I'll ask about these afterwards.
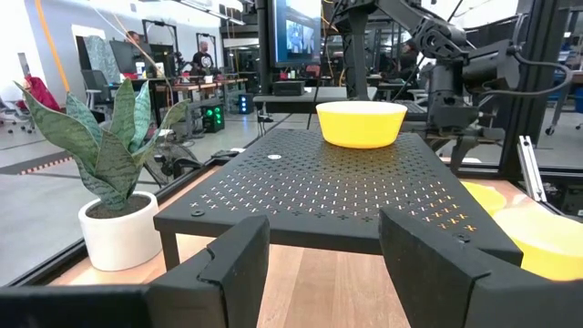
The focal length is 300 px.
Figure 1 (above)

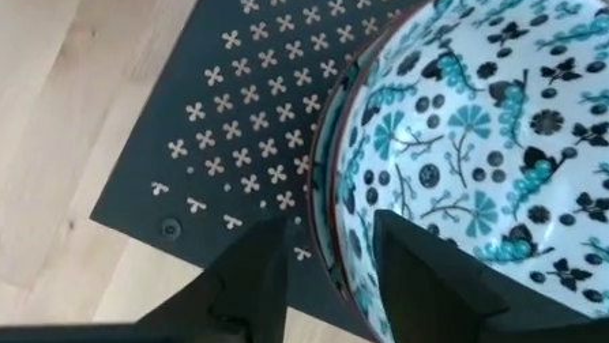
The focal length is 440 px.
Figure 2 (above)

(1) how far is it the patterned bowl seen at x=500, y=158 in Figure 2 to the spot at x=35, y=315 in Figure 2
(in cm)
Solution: 32.4 centimetres
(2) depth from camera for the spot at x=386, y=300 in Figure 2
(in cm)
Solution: 9.9 centimetres
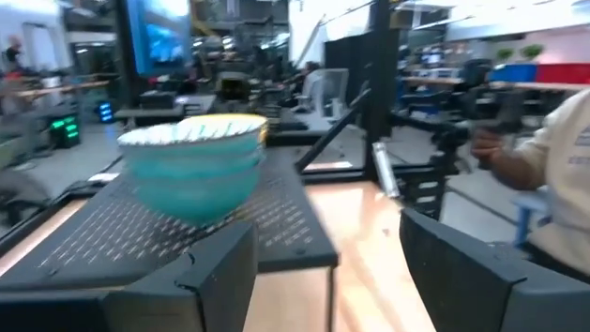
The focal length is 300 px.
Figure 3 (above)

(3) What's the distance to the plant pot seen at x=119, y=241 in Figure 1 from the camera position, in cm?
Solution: 37.1 centimetres
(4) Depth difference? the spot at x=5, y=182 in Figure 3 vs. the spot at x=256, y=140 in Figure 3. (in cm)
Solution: 124.3 centimetres
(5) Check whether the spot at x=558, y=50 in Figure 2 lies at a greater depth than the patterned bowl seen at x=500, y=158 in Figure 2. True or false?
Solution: false
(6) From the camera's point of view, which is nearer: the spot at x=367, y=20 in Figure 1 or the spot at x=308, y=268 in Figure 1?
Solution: the spot at x=308, y=268 in Figure 1
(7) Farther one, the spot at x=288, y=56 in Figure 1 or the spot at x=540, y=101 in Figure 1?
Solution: the spot at x=288, y=56 in Figure 1
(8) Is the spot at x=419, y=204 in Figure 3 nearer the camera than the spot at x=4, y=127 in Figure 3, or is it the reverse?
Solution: the spot at x=419, y=204 in Figure 3
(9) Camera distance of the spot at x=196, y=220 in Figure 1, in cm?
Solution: 20.2 centimetres
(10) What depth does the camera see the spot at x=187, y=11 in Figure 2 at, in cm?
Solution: 31.7 centimetres
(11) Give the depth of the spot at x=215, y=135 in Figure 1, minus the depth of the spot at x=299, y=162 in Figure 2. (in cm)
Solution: 340.2 centimetres
